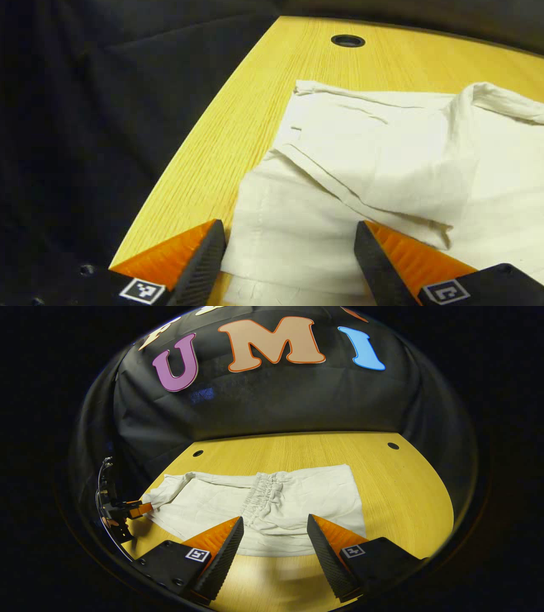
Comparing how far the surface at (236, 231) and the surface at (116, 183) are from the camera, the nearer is the surface at (236, 231).
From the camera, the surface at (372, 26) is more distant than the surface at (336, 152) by 23.1 cm.
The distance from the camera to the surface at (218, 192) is 17.9 cm.
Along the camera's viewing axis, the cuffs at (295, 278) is 12.7 cm out.
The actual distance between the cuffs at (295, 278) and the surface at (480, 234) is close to 11.7 cm.
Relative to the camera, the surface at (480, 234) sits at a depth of 12.0 cm.
